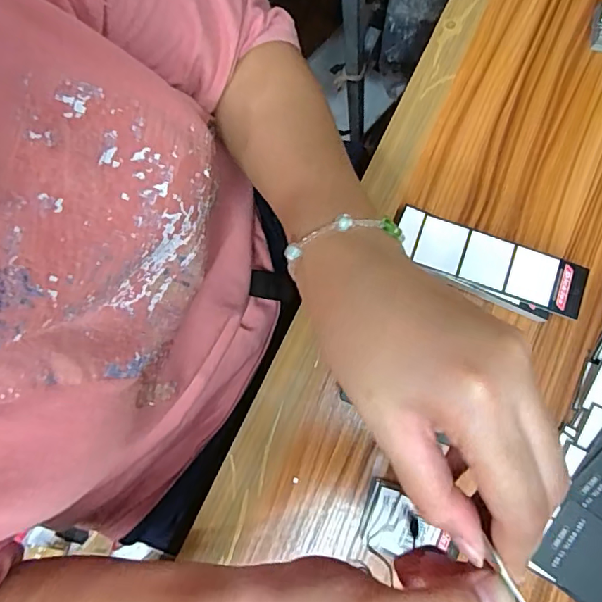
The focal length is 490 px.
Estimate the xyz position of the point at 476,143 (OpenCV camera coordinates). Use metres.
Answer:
(0.136, -0.123, 0.356)

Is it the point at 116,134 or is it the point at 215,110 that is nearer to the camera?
the point at 116,134

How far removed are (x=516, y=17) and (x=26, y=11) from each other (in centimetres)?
35.3

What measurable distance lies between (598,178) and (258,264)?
0.953 feet

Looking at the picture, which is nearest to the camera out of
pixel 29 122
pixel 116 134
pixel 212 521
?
pixel 29 122

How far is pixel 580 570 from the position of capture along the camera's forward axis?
0.32m

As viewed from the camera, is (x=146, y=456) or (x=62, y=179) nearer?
(x=62, y=179)

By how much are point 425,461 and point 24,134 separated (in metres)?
0.19

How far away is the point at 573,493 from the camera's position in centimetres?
32.2

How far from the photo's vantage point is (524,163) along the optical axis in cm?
35.0

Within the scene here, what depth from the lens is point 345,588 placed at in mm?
190

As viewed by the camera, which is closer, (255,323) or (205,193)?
(205,193)

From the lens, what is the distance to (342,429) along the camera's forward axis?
13.92 inches

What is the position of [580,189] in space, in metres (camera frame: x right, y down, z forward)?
(0.213, -0.085, 0.343)

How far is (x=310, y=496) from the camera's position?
35.0 cm

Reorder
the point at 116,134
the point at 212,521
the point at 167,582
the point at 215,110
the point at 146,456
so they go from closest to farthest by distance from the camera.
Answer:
the point at 116,134 → the point at 167,582 → the point at 215,110 → the point at 212,521 → the point at 146,456

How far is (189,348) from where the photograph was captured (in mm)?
359

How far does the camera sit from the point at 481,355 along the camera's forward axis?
15.1 centimetres

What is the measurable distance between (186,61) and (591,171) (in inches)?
11.69

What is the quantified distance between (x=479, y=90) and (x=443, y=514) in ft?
1.04

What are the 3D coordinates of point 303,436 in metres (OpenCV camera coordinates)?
(0.004, 0.092, 0.357)

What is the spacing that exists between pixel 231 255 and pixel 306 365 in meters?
0.11

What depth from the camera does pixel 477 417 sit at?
147 millimetres
